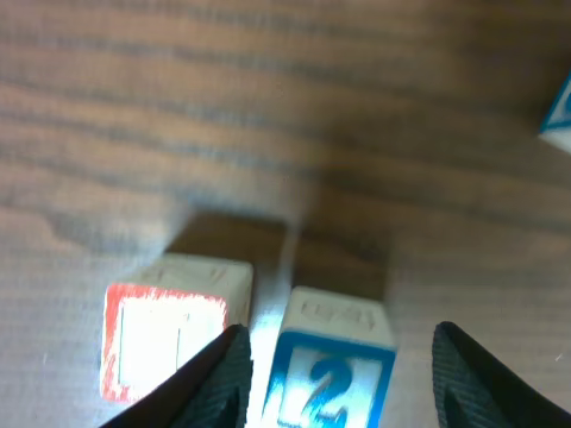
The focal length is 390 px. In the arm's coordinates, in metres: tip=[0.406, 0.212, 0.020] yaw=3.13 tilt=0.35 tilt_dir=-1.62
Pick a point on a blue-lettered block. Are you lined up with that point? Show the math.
Blue-lettered block: at (336, 346)
Spot straight below the gripper: (335, 353)
Offset right in the picture ~ 0.000 m
Offset up in the picture ~ 0.002 m
Picture right, in the arm's axes = (cos(yaw), sin(yaw)) = (cos(3.13), sin(3.13)) = (-1.000, 0.012)
Picture up, in the arm's axes = (-sin(yaw), cos(yaw)) = (-0.012, -1.000)
Move = offset right * picture right + offset up * picture up = 0.000 * (-1.000, 0.012) + 0.002 * (-0.012, -1.000) = (0.000, -0.002) m
Target = tip + move = (0.406, 0.212) + (0.000, -0.002) = (0.406, 0.210) m
Length of the move = sqrt(0.000**2 + (-0.002)**2) = 0.002 m
Lined up (within 0.02 m)? 0.002 < 0.02, so yes
